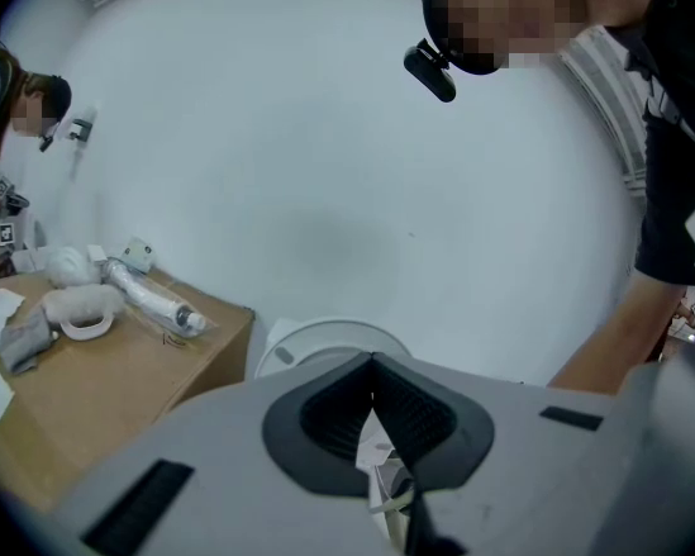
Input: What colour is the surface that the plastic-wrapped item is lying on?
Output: The surface is brown.
Input: Work out how far the point at column 328, row 229 is from the camera's viewpoint. Use cm.
Output: I'd say 53.7 cm.
Input: Tell me if the point at column 200, row 181 is farther away than the spot at column 327, row 337. Reply YES or NO.
Output: YES.
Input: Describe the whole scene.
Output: A grey gripper with black ridged fingertips is in front of a plain, pale wall, with a white rounded object just behind it. On the left, a cardboard box holds a plastic-wrapped item, a grey cloth and a fluffy item with a white handle. People wearing dark headgear are partly visible at the sides.
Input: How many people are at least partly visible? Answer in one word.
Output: Two
